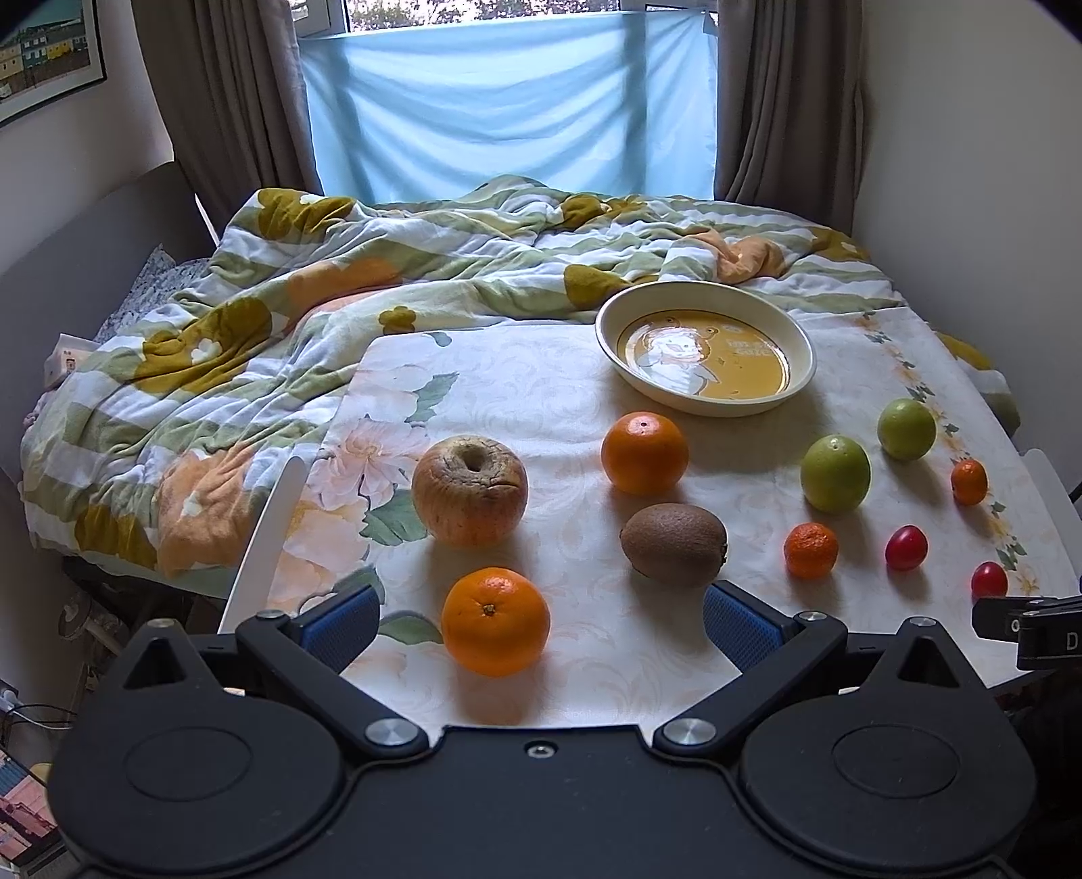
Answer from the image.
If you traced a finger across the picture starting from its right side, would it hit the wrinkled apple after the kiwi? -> Yes.
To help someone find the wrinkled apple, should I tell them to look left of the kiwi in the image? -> Yes.
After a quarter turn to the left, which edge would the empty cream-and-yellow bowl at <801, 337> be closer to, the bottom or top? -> Top.
